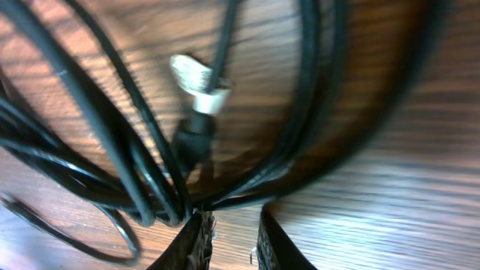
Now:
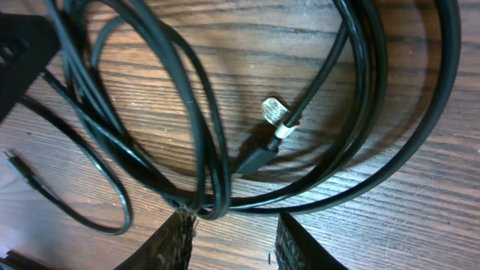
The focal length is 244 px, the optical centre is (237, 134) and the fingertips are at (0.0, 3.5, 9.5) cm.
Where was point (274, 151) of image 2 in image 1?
[206, 134]
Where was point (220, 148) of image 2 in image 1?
[154, 141]
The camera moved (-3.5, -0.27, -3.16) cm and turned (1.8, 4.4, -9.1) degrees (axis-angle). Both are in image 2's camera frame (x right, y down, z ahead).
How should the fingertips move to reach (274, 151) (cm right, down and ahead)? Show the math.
In image 1: (206, 134)
Lens distortion: small
With the camera's turn undone = (206, 134) rotated by (-1.8, -4.4, 9.1) degrees = (187, 135)
Parallax in x = 187 − 274 = -87 px
Pixels from centre = 187 − 237 = -50 px
Depth = (focal length × move right − pixels from centre × move ahead) ÷ parallax = (244 × (-3.5) − (-50) × (-3.16)) ÷ (-87) = (-854 − 158) ÷ (-87) = -1012 ÷ (-87) = 11.6 cm
Right of the camera = (x − centre x) × depth ÷ focal length = (274 − 237) × 11.6 ÷ 244 = 1.8 cm
Down from the camera = (y − centre y) × depth ÷ focal length = (151 − 134) × 11.6 ÷ 244 = 0.8 cm
From the fingertips = (right, down, depth) − fingertips = (1.8, 0.8, 11.6) − (0.0, 3.5, 9.5) = (1.8, -2.7, 2.1) cm
Between the fingers? no
